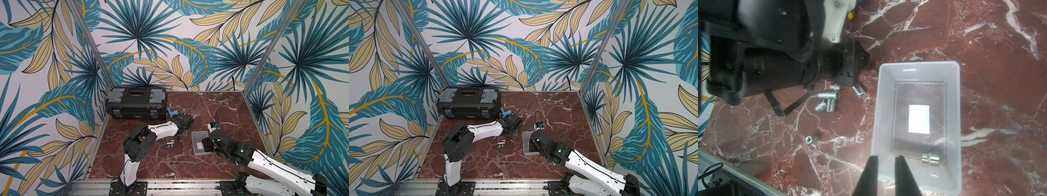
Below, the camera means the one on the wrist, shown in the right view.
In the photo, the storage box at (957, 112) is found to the right of the gripper.
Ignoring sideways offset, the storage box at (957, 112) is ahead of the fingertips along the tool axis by 0.07 meters.
